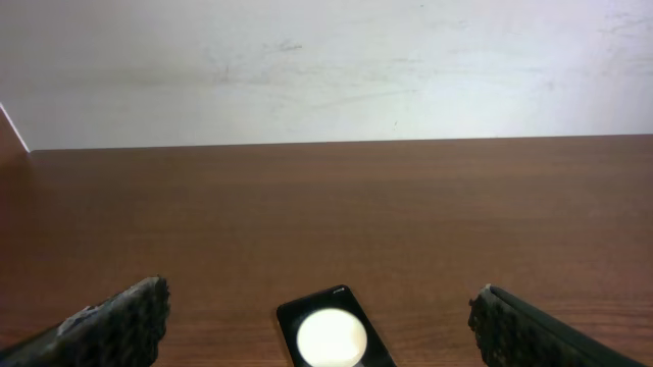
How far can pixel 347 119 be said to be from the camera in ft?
1.975

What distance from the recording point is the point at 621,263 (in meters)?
0.335

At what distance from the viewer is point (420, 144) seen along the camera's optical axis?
23.65 inches

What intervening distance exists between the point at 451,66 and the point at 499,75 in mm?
86

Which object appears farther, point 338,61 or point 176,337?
point 338,61

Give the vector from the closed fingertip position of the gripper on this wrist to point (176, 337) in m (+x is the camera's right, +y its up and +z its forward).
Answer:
(-0.125, -0.094, 0.178)

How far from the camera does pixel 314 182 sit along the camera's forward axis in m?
0.489

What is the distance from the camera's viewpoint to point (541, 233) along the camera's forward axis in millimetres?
378

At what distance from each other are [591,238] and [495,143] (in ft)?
0.871

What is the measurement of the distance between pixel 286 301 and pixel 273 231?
106 mm

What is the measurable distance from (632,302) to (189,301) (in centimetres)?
40.1

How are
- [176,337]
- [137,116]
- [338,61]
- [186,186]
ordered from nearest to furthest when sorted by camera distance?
[176,337], [186,186], [338,61], [137,116]

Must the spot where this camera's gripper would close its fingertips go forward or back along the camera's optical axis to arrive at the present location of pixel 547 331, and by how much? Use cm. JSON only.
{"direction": "back", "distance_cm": 2.6}

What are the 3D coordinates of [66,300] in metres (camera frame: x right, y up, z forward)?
(-0.246, -0.110, 0.310)

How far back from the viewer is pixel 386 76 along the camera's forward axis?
1.850ft

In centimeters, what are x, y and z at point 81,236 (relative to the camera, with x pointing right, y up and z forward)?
(-29.5, -6.2, 39.3)

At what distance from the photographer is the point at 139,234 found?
15.46 inches

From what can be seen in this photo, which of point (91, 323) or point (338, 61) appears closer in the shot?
point (91, 323)

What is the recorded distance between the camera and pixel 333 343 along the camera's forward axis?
260 mm

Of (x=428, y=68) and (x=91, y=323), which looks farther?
(x=428, y=68)

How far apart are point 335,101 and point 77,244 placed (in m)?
0.425

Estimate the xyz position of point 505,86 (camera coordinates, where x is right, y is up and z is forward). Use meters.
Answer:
(0.309, 0.170, 0.571)

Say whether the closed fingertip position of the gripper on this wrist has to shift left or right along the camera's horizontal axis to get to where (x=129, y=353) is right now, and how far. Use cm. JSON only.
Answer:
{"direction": "left", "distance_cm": 4.7}

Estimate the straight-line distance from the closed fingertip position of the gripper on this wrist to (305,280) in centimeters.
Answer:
23.9

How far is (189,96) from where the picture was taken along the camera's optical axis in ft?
1.901

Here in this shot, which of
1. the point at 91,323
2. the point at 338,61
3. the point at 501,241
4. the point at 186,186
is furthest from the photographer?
the point at 338,61

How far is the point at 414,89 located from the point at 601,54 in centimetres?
30.9
